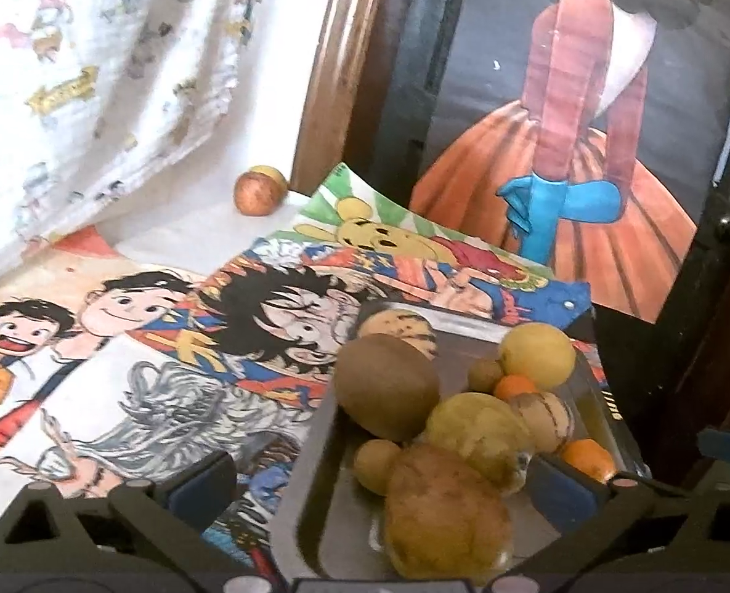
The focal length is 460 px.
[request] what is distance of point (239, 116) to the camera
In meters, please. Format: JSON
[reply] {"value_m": 0.613}
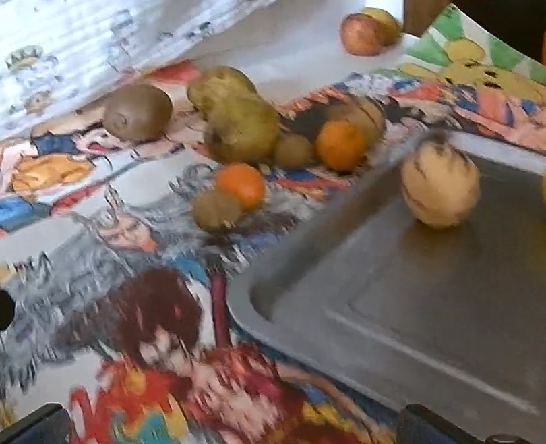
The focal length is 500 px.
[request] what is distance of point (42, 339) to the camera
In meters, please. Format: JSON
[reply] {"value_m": 0.221}
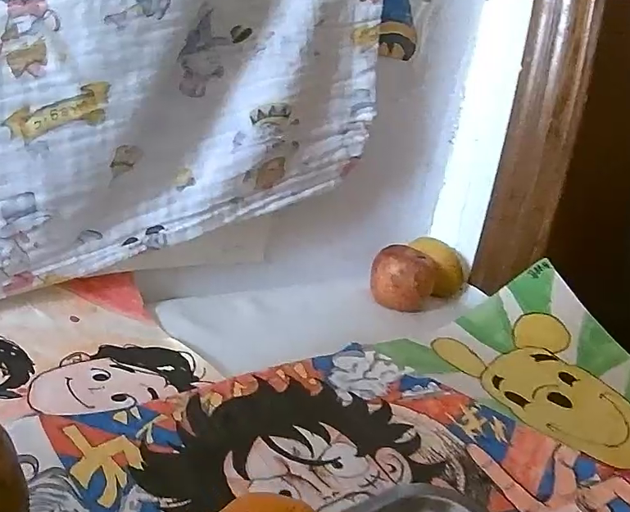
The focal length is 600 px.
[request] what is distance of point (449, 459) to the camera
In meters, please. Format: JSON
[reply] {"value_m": 0.359}
